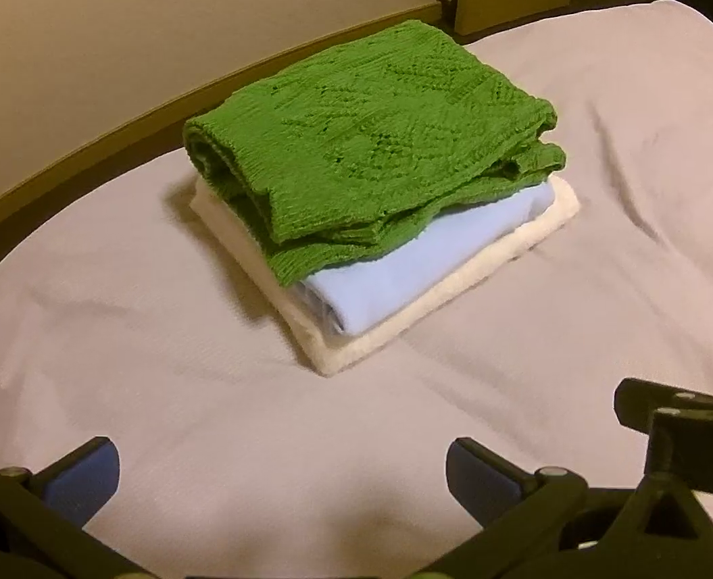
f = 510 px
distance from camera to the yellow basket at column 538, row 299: yellow basket not found
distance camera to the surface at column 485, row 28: 1584mm
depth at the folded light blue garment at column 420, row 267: 365mm
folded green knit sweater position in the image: column 360, row 138
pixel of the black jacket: not in the image
